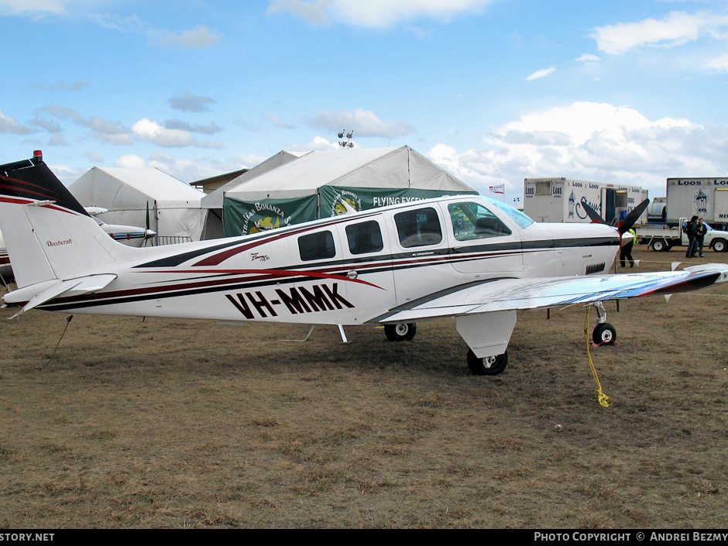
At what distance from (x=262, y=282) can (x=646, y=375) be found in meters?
4.82

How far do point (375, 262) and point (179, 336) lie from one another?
14.4 ft

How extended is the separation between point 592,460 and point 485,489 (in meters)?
1.08

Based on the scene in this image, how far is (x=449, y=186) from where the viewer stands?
60.9ft

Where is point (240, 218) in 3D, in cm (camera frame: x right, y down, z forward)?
(-383, -168, 1740)

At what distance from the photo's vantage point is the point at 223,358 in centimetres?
807

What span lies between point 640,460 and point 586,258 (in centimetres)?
400

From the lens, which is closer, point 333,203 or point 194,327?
point 194,327

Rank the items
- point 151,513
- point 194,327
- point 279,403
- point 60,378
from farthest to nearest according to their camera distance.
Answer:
point 194,327 > point 60,378 > point 279,403 > point 151,513

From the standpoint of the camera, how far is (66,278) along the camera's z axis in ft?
23.0

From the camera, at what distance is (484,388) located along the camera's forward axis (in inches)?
257

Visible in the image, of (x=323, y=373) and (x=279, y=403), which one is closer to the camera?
(x=279, y=403)

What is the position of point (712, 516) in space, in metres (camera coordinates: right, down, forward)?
(2.16, 1.51, 3.52)

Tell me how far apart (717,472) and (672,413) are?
1.33 m

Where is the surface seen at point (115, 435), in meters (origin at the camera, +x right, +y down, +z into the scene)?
(-2.25, 1.48, 5.09)

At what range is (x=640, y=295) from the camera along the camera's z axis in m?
5.22

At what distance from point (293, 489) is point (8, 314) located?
11013 millimetres

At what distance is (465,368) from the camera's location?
7.46m

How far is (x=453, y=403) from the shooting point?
6006 mm

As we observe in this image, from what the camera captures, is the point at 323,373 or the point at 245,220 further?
the point at 245,220

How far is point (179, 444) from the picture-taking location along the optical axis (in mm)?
4875

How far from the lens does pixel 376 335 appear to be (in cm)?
966

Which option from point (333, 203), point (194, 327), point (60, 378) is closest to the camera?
point (60, 378)
